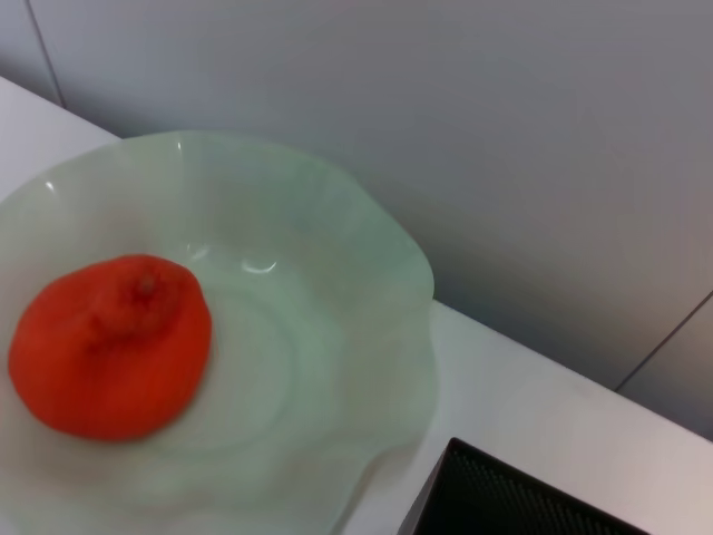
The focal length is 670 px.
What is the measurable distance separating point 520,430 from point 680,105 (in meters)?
0.168

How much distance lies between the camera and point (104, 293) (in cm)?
27.8

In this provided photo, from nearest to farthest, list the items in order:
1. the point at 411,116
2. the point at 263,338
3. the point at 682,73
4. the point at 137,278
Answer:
the point at 682,73 → the point at 137,278 → the point at 411,116 → the point at 263,338

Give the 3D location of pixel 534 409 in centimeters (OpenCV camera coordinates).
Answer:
(8.6, 7.1, 34.2)

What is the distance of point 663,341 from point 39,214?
1.057ft

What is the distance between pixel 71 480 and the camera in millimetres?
282

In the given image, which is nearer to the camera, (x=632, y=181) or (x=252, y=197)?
(x=632, y=181)

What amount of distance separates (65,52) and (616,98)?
1.047 feet

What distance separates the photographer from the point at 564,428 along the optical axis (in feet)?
1.110

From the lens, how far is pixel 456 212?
0.355m

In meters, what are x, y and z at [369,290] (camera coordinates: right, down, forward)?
(0.003, 0.011, 0.335)

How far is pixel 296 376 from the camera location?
1.106 ft

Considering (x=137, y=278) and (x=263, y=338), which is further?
(x=263, y=338)

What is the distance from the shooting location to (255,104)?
1.180 feet

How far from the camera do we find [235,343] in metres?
0.345

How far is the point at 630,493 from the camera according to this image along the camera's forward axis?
0.323 meters

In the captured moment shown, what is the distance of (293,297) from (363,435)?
9.7 cm

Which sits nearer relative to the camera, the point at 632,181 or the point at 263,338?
the point at 632,181

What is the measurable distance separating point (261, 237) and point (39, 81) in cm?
20.4

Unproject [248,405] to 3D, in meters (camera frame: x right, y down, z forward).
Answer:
(-0.056, 0.066, 0.327)

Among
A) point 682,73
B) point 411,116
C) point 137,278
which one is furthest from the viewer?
point 411,116

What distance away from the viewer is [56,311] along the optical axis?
0.288 m

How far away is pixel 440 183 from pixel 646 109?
109 mm
